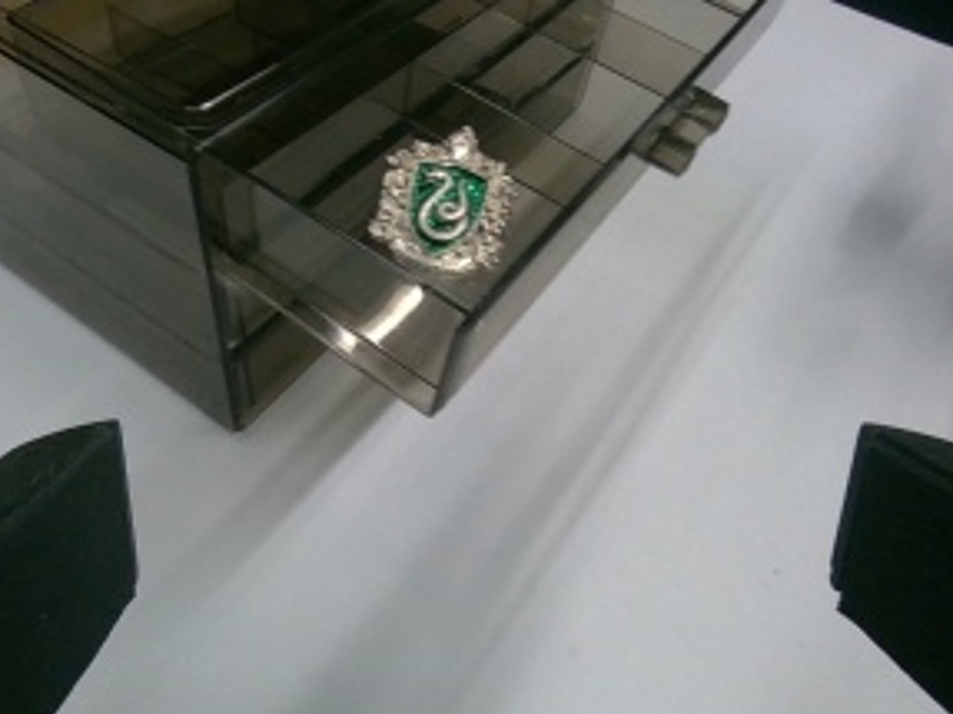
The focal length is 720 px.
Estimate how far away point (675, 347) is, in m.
0.273
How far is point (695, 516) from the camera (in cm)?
23.3
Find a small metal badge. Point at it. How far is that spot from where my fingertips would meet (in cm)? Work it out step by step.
Where the fingertips would meet: pixel (480, 446), depth: about 11.4 cm
Small metal badge: pixel (449, 190), depth: about 17.8 cm
Ahead = object depth - fingertip depth = 17.8 - 11.4 = 6.4 cm
Right of the fingertips: about -0.2 cm
Down from the fingertips: about -5.9 cm
Total distance = sqrt(ahead^2 + right^2 + down^2) = sqrt(6.4^2 + (-0.2)^2 + (-5.9)^2) = 8.7 cm
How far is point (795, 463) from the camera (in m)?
0.249
